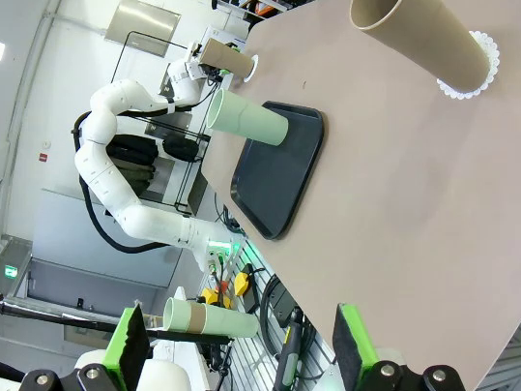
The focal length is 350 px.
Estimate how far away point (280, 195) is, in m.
0.684
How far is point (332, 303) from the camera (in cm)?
47.5
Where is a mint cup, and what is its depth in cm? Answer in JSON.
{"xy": [232, 114], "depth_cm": 66.5}
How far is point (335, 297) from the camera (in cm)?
47.1
